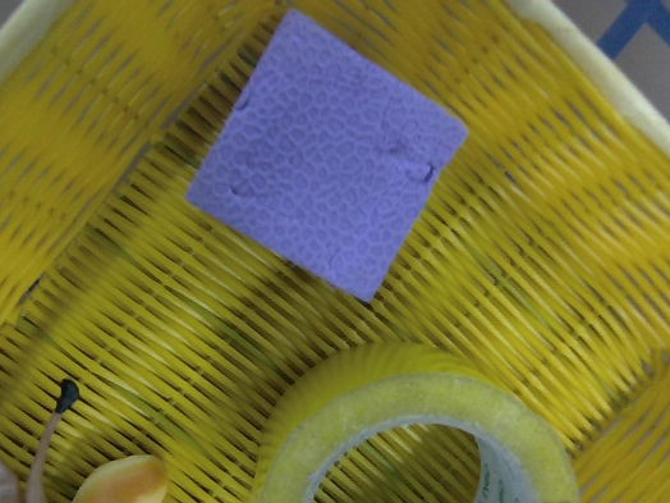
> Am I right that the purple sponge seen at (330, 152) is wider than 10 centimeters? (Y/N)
N.
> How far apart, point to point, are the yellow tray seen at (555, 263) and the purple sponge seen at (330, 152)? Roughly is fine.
13 centimeters.
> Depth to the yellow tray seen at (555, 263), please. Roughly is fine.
25 centimeters.
